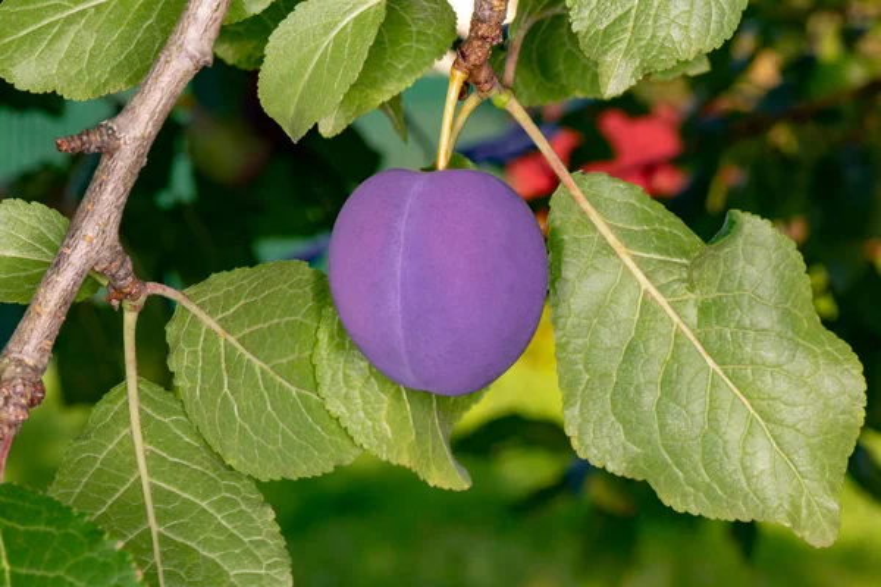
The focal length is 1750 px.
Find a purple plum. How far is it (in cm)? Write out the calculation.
Pixel: (439, 278)
Opposite edges: (386, 172), (489, 380)
Apparent size = sqrt((489 - 386)**2 + (380 - 172)**2) = 232 px
Physical size ~ 4.5 cm
Depth = focal length * physical size / apparent size = 1750 * 4.5 / 232 = 33.9 cm
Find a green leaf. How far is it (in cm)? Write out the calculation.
Pixel: (699, 363)
Opposite edges: (555, 195), (837, 530)
Apparent size = sqrt((837 - 555)**2 + (530 - 195)**2) = 438 px
Physical size ~ 8.8 cm
Depth = focal length * physical size / apparent size = 1750 * 8.8 / 438 = 35.2 cm
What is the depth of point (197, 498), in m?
0.370
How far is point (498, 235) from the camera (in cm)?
33.5
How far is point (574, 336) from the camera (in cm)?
35.5
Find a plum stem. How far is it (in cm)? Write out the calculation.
Pixel: (450, 115)
Opposite edges: (439, 169), (458, 69)
Apparent size = sqrt((458 - 439)**2 + (169 - 69)**2) = 102 px
Physical size ~ 2.0 cm
Depth = focal length * physical size / apparent size = 1750 * 2.0 / 102 = 34.3 cm
